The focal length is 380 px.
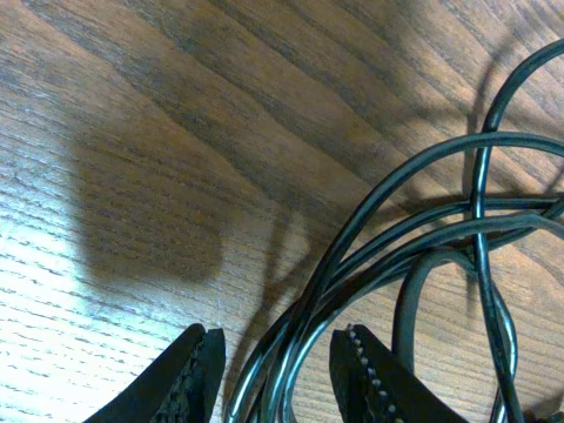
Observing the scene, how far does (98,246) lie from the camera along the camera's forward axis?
10.1 centimetres

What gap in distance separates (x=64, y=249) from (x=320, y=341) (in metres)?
0.08

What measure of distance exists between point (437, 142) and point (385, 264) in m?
0.04

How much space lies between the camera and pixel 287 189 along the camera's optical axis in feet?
0.38

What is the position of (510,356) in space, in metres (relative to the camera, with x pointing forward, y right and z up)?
(0.157, 0.095, -0.060)

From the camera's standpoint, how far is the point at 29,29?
8.7 cm

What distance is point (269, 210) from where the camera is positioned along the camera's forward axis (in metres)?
0.12

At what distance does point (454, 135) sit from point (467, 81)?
1.8cm

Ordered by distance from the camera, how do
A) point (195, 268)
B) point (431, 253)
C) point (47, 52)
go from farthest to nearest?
point (431, 253), point (195, 268), point (47, 52)

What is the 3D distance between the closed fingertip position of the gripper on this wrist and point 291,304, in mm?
25

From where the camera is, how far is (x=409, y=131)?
0.410 feet

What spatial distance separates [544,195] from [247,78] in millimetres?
127

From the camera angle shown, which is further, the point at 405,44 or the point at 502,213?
the point at 502,213

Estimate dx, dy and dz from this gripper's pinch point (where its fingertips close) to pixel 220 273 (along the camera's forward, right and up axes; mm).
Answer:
(18, -17, 15)

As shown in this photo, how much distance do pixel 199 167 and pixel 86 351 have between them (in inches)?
2.38

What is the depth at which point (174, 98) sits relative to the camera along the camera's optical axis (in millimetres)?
100

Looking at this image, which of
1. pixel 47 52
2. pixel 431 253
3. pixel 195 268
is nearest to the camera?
pixel 47 52

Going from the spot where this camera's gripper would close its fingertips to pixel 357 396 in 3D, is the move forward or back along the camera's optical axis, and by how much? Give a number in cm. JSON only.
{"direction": "back", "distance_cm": 3.4}

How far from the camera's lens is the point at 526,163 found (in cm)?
14.5

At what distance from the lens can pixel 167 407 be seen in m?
0.06

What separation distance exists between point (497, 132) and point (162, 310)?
12.2 centimetres

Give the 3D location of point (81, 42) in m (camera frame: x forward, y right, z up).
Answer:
(0.091, -0.048, 0.041)

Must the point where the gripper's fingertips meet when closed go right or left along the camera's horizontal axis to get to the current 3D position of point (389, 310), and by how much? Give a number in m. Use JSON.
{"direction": "right", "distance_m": 0.040}

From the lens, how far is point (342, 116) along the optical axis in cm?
11.6

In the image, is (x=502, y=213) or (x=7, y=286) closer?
(x=7, y=286)

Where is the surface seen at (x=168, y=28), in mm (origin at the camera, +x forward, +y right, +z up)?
(96, -29, 46)

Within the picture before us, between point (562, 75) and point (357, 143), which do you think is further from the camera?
point (562, 75)
